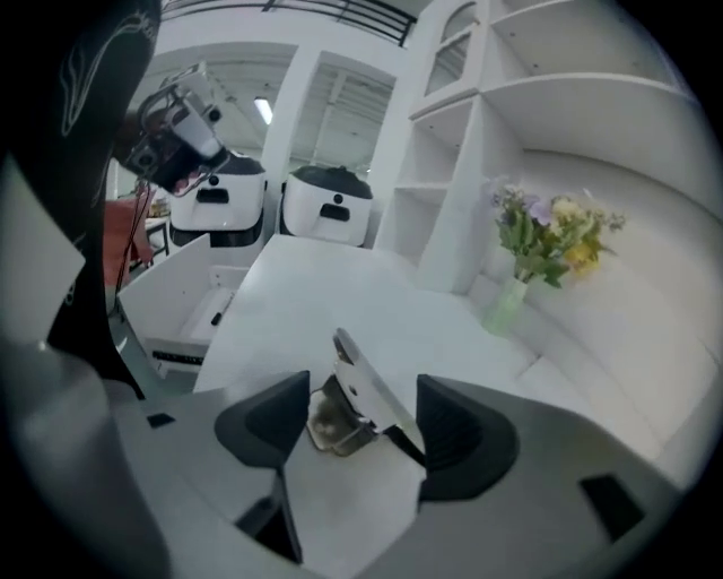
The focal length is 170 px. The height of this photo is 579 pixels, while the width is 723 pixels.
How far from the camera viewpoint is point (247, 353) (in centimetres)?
14.2

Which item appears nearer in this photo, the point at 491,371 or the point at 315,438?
the point at 315,438

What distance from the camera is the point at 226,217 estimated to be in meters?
0.703

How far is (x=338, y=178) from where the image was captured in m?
0.804

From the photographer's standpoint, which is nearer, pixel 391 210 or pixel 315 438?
pixel 315 438

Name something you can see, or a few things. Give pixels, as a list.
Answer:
- white drawer (182, 297)

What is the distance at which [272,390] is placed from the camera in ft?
0.207

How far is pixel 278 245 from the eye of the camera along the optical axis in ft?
1.388

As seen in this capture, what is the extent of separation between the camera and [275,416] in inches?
2.30

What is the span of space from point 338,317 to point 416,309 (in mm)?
163

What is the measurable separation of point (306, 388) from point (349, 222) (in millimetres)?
962

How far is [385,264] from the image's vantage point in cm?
52.5

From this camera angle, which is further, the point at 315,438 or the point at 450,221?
the point at 450,221

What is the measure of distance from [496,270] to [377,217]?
95.1cm

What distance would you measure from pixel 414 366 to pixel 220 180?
105.8 cm

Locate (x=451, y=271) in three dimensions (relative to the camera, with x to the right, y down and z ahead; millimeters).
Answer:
(238, -48, 426)

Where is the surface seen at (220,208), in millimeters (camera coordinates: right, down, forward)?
(-720, -412, 668)

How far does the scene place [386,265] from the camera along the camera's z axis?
1.708 feet
